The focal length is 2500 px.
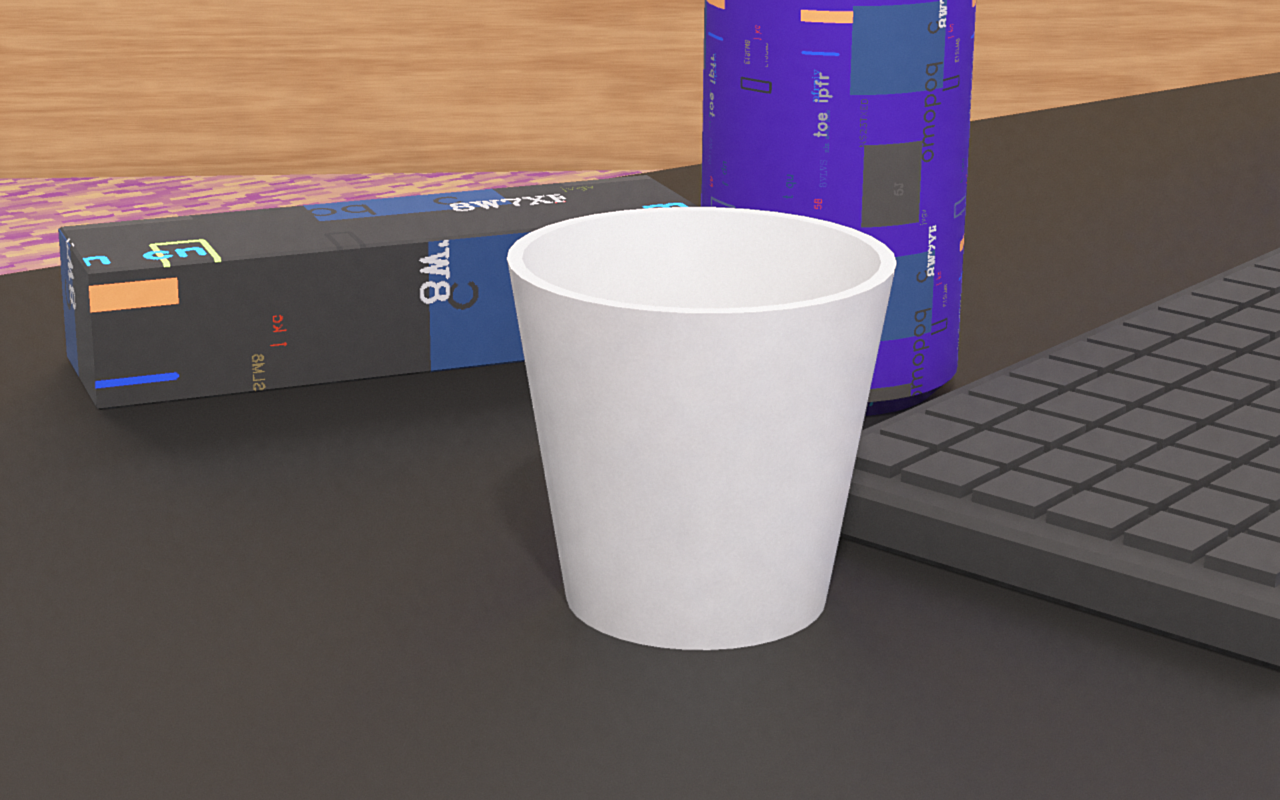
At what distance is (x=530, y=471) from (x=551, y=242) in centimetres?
9.3

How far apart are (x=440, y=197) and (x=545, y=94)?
273.5 centimetres

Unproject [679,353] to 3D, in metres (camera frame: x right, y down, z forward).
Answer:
(0.008, -0.009, 0.481)

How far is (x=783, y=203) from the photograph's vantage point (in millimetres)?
627

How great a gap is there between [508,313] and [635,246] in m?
0.141

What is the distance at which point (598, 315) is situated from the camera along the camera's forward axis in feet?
1.585

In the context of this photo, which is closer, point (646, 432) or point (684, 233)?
point (646, 432)

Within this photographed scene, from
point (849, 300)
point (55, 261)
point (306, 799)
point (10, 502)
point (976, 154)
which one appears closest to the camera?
point (306, 799)

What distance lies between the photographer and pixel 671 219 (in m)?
0.548

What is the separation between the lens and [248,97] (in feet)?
11.106

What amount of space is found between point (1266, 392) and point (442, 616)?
225 mm

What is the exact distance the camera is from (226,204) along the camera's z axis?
327.0 cm

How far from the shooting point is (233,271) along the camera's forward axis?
0.651 m

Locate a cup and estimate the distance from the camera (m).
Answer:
(699, 412), 0.486 m

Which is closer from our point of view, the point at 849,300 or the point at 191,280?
the point at 849,300

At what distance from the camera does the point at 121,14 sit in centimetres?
333.4

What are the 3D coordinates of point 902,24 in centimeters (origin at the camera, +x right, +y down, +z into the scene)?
(6.4, -9.2, 61.2)

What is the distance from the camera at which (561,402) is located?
19.71 inches
